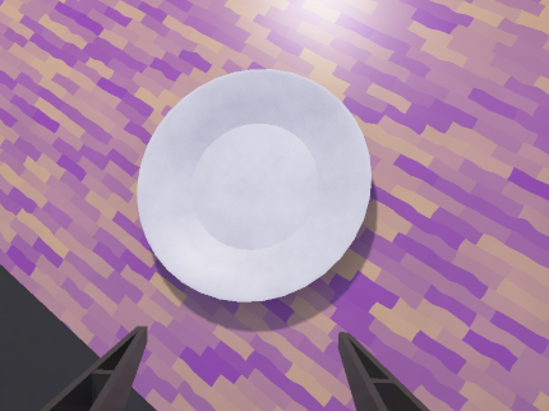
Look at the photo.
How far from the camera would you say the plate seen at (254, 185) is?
~39.2 cm.

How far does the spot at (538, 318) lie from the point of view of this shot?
~33.9 cm.

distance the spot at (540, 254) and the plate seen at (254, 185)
~19.5 cm.

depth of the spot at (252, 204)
~38.9 cm.

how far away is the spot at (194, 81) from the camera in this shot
~42.9 cm.

